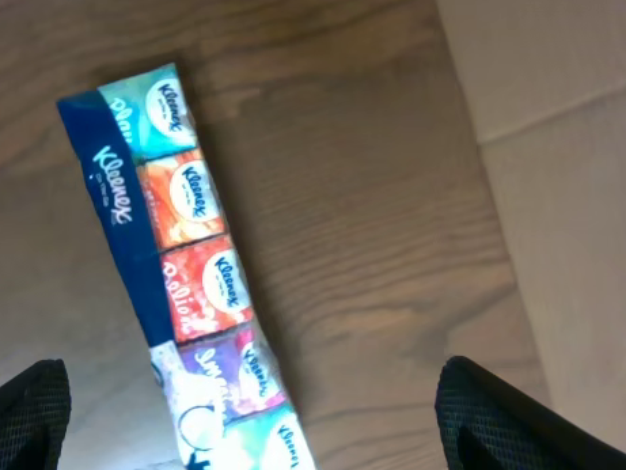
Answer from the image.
To approach the teal wipes packet seen at x=143, y=97, should a gripper at the image's centre head left or right in the picture?
(A) left
(B) right
-> A
In pixel coordinates where y counts downward from the top row, which of the wrapper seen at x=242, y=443 or the teal wipes packet seen at x=143, y=97 has the smaller y value?
(A) the teal wipes packet
(B) the wrapper
-> A
If a horizontal line sweeps down the photo from its top edge, which would it touch first, the wrapper or the teal wipes packet seen at x=143, y=97?
(A) the wrapper
(B) the teal wipes packet
-> B
After the wrist spins the camera half a turn around its viewing axis, where would the wrapper be relative to the teal wipes packet seen at x=143, y=97: left or right?
(A) left
(B) right
-> A
